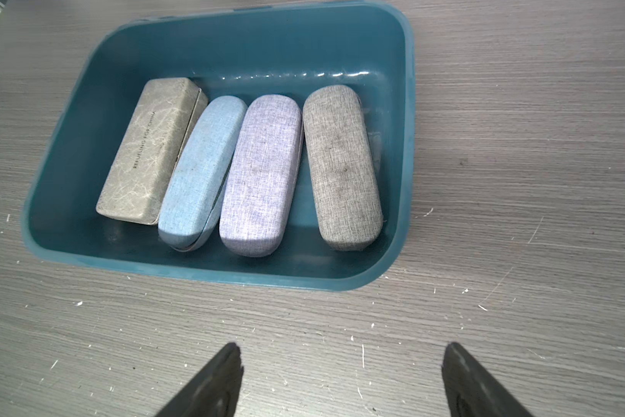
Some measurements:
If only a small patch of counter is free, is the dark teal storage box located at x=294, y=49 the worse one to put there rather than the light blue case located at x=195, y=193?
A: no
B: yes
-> B
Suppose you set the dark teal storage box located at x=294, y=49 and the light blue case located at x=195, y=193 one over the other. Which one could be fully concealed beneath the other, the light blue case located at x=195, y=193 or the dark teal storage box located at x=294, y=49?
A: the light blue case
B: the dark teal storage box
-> A
